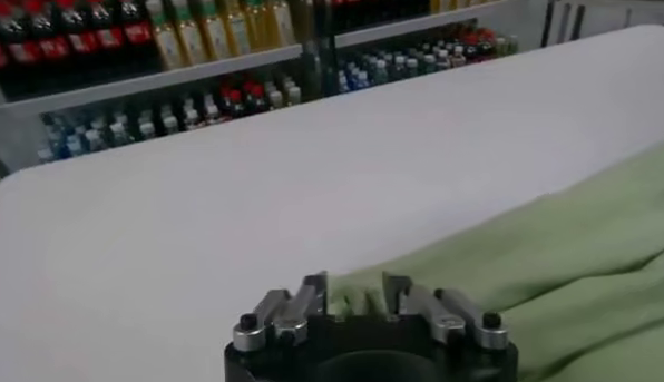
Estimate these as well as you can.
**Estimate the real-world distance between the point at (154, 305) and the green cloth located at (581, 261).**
Around 13.2 inches

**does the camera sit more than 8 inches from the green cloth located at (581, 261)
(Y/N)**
Y

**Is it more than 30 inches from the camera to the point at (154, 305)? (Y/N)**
N

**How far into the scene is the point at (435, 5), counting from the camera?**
Around 55.0 inches

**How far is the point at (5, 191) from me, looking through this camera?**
Around 18.2 inches

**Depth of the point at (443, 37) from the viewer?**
Around 64.4 inches

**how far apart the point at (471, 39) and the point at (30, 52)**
Around 60.1 inches

